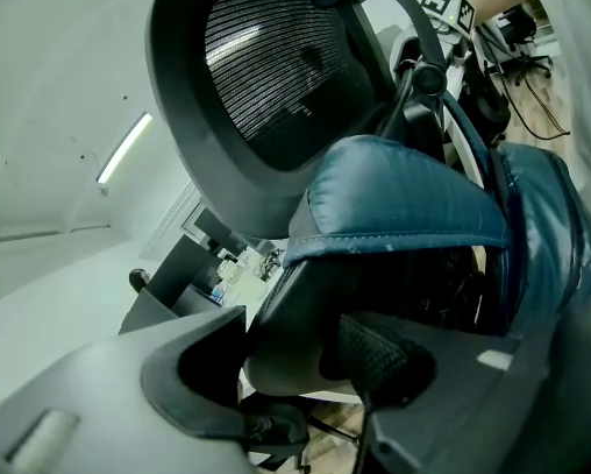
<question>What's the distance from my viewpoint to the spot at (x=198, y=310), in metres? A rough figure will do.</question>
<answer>0.88 metres</answer>
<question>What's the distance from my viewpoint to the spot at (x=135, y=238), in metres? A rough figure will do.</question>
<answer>2.71 metres</answer>
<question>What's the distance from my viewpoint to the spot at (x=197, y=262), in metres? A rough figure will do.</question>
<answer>1.01 metres</answer>
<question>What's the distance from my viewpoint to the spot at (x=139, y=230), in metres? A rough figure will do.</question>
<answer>2.71 metres</answer>
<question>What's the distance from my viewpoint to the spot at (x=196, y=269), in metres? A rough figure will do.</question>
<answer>1.01 metres</answer>
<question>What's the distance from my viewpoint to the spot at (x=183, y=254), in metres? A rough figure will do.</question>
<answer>0.97 metres</answer>
